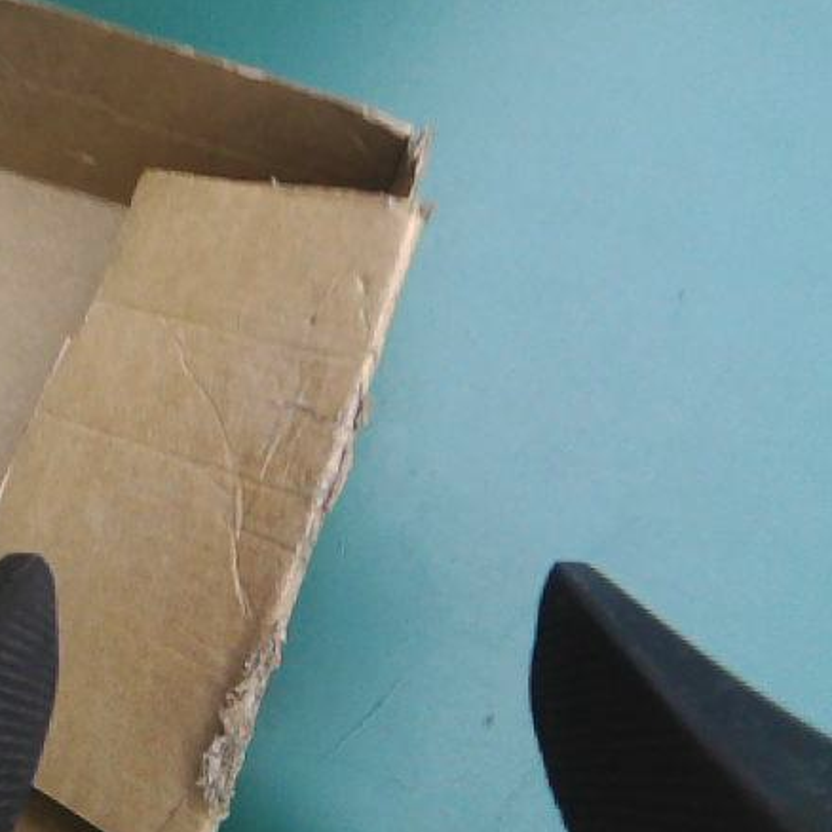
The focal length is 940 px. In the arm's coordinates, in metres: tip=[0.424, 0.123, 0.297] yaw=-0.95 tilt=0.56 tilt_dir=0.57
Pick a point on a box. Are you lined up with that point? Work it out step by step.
Box: at (40, 278)
Going straight down, the gripper lands at: (275, 597)
Offset right in the image ≈ -0.084 m
Offset up in the image ≈ 0.108 m
Image right, in the arm's axes = (cos(yaw), sin(yaw)) = (cos(-0.95), sin(-0.95)) = (0.582, -0.813)
Image up, in the arm's axes = (-sin(yaw), cos(yaw)) = (0.813, 0.582)
Move = offset right · image right + offset up · image up = -0.084 · (0.582, -0.813) + 0.108 · (0.813, 0.582) = (0.039, 0.131) m
New position = tip + move = (0.424, 0.123) + (0.039, 0.131) = (0.463, 0.254) m
Length of the move = √(0.039² + 0.131²) = 0.137 m
Lined up (within 0.02 m)? 0.137 ≥ 0.02, so no
